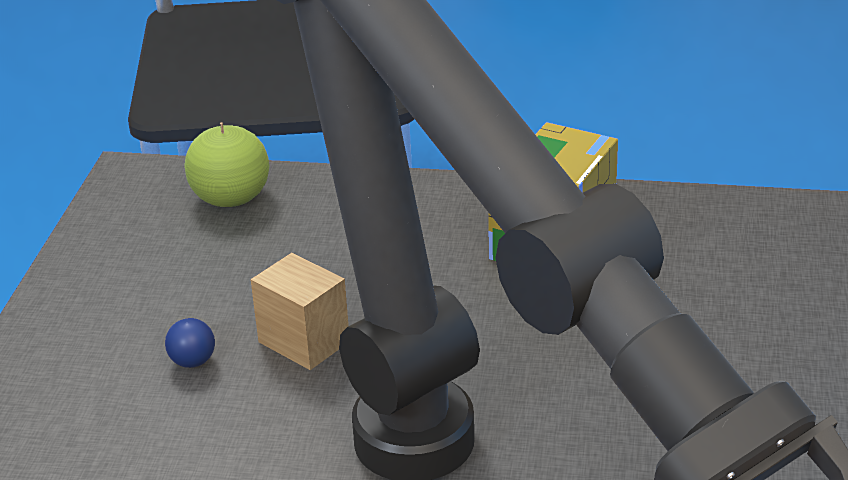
The depth of the block at (300,310) is 1.20 meters.
The camera is separated from the surface at (599,456) by 1.14 meters.
Relative to the camera, the ball at (190,342) sits at a depth of 1.22 meters.
Depth comparison of the surface at (13,234) and the surface at (283,273): the farther is the surface at (13,234).
